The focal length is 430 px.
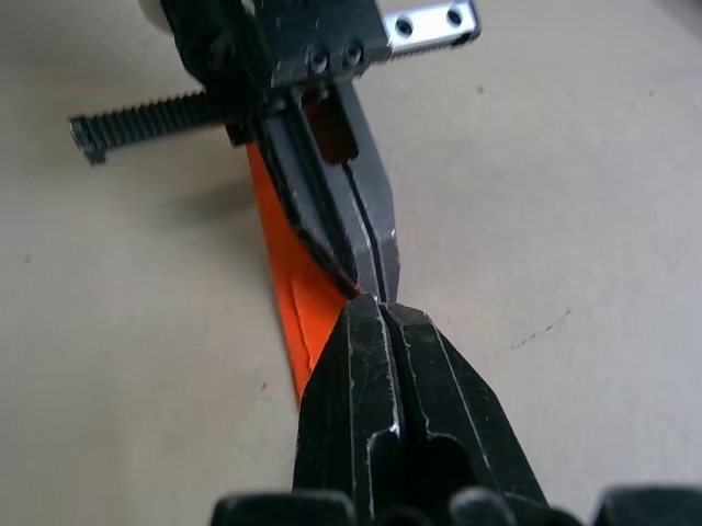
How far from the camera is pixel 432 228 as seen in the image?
6.26 inches

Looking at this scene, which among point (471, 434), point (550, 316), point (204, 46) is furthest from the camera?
point (550, 316)

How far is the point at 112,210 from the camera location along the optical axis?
146 millimetres

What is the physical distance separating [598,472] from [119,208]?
0.569 ft

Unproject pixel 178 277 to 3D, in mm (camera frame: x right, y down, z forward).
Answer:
(-56, 6, 139)

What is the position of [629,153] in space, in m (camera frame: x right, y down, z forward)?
(0.124, -0.047, 0.190)

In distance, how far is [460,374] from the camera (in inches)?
2.76

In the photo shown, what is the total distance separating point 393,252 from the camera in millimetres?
131

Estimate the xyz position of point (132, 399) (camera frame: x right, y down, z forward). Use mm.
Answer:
(-62, 40, 120)

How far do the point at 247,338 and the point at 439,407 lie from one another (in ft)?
0.274

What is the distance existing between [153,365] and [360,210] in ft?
0.249

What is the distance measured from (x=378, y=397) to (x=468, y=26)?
110 millimetres

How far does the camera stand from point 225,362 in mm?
129

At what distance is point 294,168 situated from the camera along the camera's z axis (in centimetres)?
12.4

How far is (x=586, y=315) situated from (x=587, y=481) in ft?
0.178

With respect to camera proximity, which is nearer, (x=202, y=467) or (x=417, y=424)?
(x=417, y=424)

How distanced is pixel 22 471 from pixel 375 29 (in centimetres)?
14.7

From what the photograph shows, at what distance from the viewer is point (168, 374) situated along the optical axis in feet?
0.410

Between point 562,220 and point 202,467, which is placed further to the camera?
point 562,220

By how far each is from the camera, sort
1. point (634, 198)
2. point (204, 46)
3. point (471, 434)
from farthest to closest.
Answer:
point (634, 198), point (204, 46), point (471, 434)

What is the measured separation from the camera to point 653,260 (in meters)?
0.164

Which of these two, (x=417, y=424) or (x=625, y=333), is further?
(x=625, y=333)

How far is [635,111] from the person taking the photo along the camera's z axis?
8.05 inches
